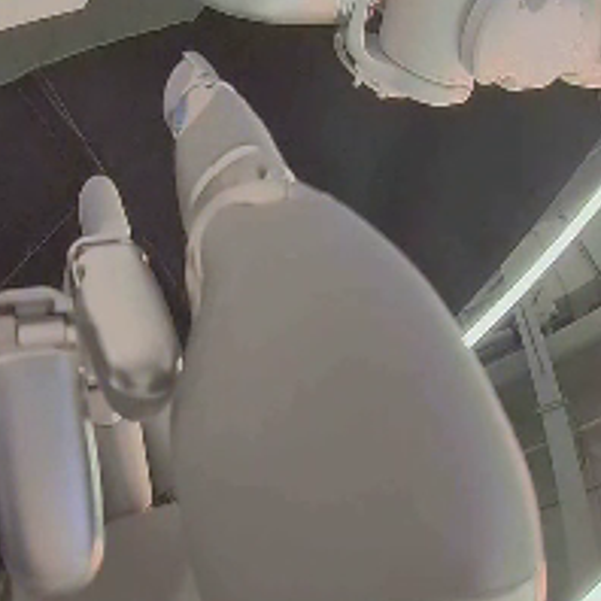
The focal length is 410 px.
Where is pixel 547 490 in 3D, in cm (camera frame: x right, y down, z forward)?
(171.6, 104.2, 250.2)

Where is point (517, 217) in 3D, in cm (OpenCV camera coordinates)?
(72.2, -20.5, 126.6)

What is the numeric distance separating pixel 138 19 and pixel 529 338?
2852 millimetres

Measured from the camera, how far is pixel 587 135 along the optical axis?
4.154ft

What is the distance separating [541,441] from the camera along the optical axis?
2.526 m

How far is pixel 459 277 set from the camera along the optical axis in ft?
4.168

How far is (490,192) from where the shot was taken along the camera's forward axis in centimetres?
117.8

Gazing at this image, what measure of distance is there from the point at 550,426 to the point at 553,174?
1.553m

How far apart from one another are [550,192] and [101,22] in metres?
1.397

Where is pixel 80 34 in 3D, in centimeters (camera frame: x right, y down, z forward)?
(-24.0, -23.9, 37.4)

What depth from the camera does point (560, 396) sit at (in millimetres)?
2339

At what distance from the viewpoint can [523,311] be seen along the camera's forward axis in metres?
2.709

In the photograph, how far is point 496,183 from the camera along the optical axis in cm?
117.4

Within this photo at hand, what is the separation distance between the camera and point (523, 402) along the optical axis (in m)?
2.693

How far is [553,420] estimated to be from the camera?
2297 mm
